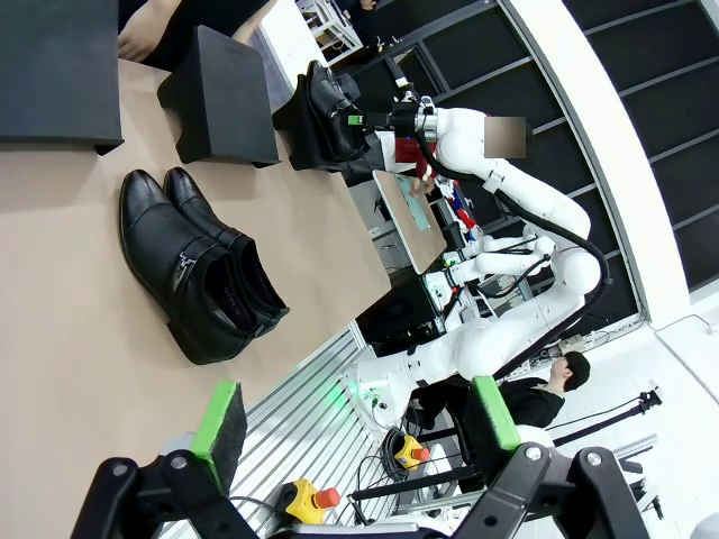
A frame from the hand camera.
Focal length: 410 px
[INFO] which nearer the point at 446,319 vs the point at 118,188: point at 118,188
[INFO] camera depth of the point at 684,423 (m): 2.16
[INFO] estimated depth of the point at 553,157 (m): 4.04
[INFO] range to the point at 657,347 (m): 3.31
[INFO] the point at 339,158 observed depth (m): 1.02
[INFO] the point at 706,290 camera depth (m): 3.45
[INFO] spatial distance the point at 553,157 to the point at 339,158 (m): 3.87
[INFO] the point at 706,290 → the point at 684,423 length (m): 2.24
